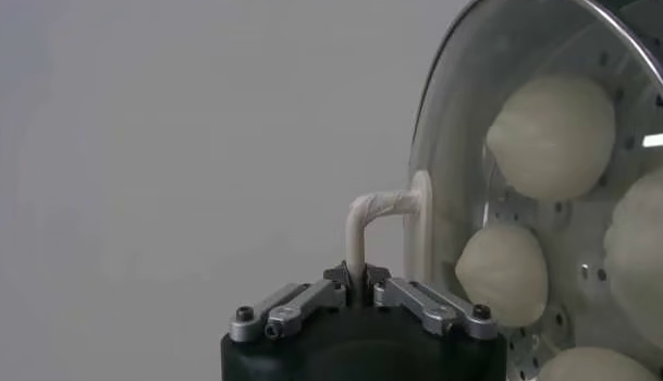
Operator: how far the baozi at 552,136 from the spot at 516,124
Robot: The vector from the baozi at 552,136 to the spot at 516,124 has a length of 0.02 m.
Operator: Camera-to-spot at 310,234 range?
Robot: The spot at 310,234 appears at a camera distance of 0.51 m.
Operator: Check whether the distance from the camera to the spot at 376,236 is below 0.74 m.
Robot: yes
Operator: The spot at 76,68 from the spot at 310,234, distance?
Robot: Measured in 3D, the distance from the spot at 76,68 to the spot at 310,234 is 0.39 m.
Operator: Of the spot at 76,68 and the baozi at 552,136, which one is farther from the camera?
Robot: Given the baozi at 552,136 and the spot at 76,68, the farther one from the lens is the spot at 76,68.
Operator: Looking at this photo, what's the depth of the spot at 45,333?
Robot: Seen from the camera, the spot at 45,333 lies at a depth of 0.48 m.
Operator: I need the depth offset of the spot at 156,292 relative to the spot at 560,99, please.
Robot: How much farther the spot at 156,292 is than the spot at 560,99 from the camera: 0.30 m.
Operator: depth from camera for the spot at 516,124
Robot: The camera's distance to the spot at 516,124 comes out to 0.21 m.
